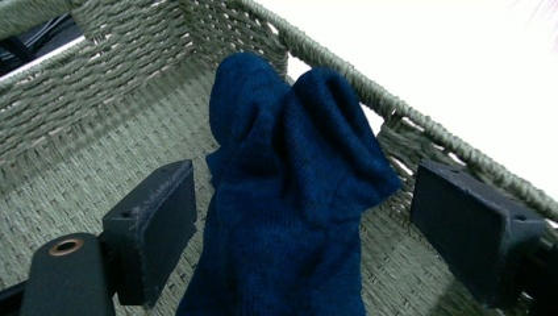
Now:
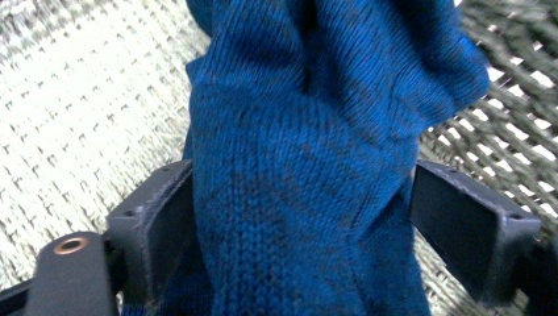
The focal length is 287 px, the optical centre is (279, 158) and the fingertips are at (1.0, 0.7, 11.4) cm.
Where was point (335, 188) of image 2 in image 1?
[294, 256]
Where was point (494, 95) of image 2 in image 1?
[407, 189]
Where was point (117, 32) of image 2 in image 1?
[155, 129]
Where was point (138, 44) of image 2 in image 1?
[170, 138]
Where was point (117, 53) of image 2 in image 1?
[154, 144]
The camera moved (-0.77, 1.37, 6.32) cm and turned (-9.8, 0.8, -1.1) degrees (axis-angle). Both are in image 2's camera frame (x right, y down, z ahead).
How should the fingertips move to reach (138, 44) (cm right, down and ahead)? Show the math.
In image 1: (170, 138)
Lens distortion: small
Without the rotation = (170, 138) rotated by (9.8, -0.8, 1.1) degrees = (163, 85)
Shift in y = 85 - 44 = 41 px
Pixels from centre = 85 - 158 = -73 px
Depth = (focal length · move down - pixels from centre · move ahead) / shift = (287 · 1.37 - (-73) · 6.32) / 41 = (393.19 - (-461.36)) / 41 = 854.55 / 41 = 20.8 cm
Right of the camera ≈ -10.3 cm
Down from the camera ≈ -8.4 cm
From the fingertips = (right, down, depth) - fingertips = (-10.3, -8.4, 20.8) - (1.0, 0.7, 11.4) = (-11.3, -9.1, 9.4) cm
Between the fingers? no
